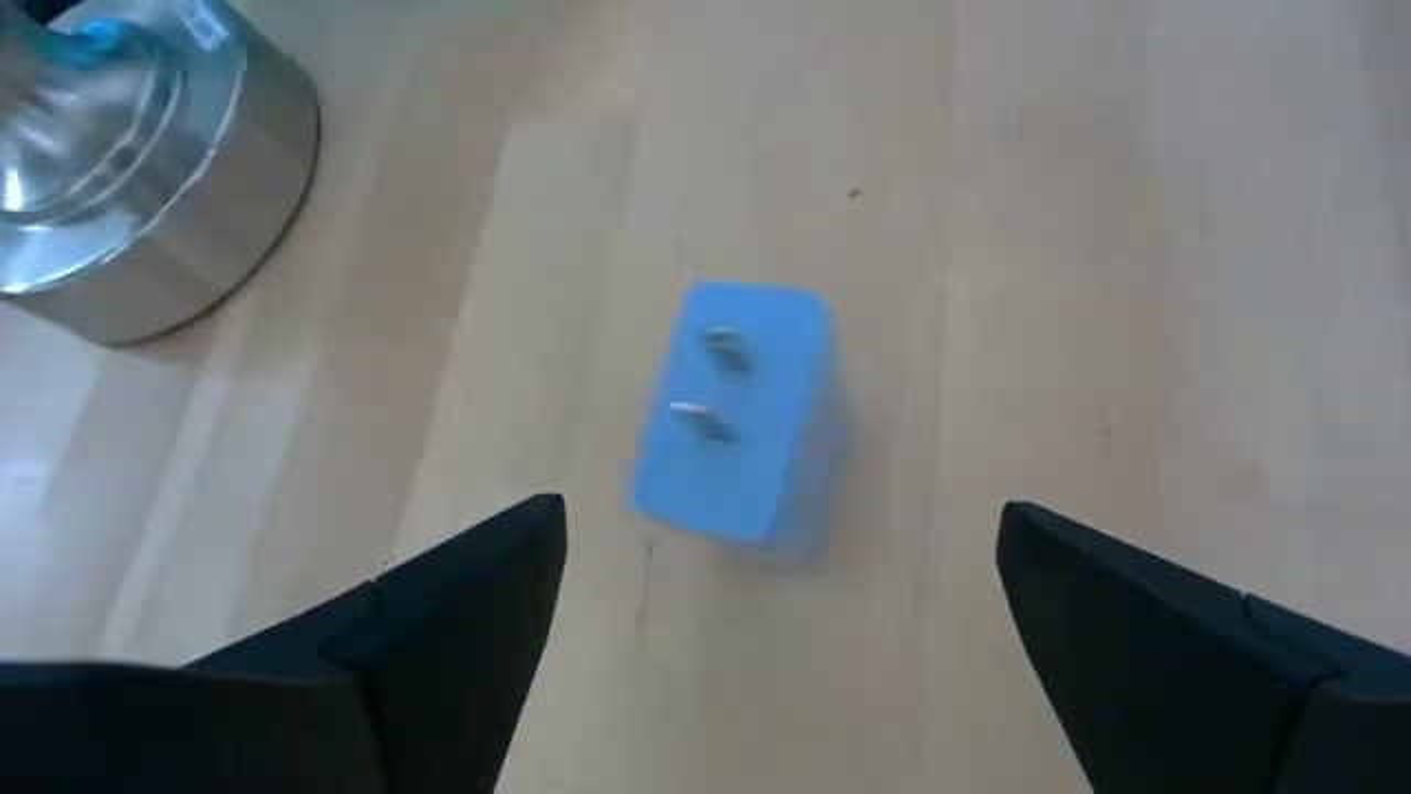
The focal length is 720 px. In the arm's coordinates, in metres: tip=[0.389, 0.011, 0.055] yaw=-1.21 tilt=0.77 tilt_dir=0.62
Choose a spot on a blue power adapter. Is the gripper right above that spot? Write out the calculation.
Blue power adapter: pixel (739, 413)
Going straight down, the gripper lands at: (788, 542)
Offset right in the picture ≈ -0.007 m
Offset up in the picture ≈ 0.021 m
Picture right, in the arm's axes = (cos(yaw), sin(yaw)) = (cos(-1.21), sin(-1.21)) = (0.353, -0.936)
Picture up, in the arm's axes = (-sin(yaw), cos(yaw)) = (0.936, 0.353)
Move = offset right × picture right + offset up × picture up = -0.007 × (0.353, -0.936) + 0.021 × (0.936, 0.353) = (0.017, 0.014) m
New position = tip + move = (0.389, 0.011) + (0.017, 0.014) = (0.406, 0.025) m
Distance to move = √(0.017² + 0.014²) = 0.022 m
Lined up (within 0.02 m)? 0.022 ≥ 0.02, so no
